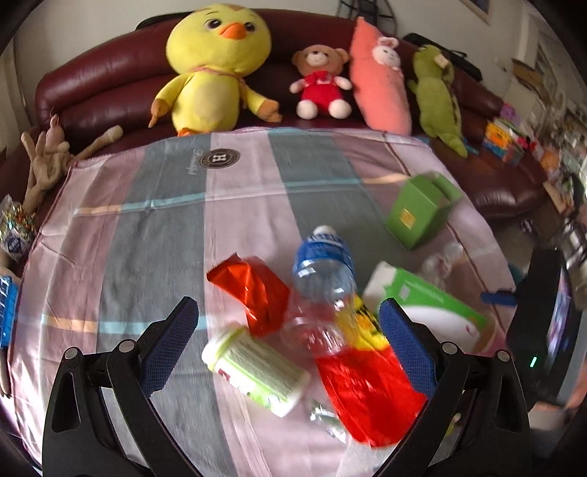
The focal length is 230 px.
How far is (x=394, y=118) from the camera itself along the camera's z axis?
656 millimetres

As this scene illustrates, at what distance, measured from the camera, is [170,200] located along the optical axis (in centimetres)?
34.1

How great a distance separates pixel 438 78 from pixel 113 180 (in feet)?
4.018

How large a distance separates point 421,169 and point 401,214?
257 millimetres

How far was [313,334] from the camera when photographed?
0.574ft

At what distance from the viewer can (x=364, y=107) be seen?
704mm

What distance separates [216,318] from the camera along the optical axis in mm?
232

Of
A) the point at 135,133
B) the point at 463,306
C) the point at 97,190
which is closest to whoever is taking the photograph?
the point at 463,306

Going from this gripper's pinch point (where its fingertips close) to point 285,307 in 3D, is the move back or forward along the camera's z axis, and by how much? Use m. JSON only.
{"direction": "forward", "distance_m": 0.079}

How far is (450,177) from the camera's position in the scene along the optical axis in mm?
435

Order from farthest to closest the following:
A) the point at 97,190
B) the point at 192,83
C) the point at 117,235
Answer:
the point at 192,83 > the point at 97,190 > the point at 117,235

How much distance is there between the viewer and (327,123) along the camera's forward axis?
665 millimetres

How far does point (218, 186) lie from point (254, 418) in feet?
1.121

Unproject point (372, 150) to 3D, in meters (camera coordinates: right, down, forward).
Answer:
(0.206, -0.212, 0.486)

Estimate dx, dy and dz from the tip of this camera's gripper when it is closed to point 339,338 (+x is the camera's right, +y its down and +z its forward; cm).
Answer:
(4.4, 4.9, 4.2)

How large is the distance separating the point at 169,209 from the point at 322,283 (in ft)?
0.898

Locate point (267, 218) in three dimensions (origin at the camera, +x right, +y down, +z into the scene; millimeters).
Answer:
(-28, -30, 330)

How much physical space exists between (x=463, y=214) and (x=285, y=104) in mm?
653

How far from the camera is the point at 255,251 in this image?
29.2cm

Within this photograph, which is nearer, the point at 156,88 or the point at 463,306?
the point at 463,306

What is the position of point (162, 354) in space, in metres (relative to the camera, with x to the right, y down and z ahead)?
(-0.048, 0.045, 0.070)

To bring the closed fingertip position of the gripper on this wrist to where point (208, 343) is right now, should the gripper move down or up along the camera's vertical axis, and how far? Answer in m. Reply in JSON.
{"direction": "down", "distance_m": 0.054}

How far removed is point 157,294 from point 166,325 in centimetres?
19.9

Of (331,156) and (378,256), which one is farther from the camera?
(331,156)

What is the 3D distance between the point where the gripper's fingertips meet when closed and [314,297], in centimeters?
6.0

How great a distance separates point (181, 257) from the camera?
27.7cm
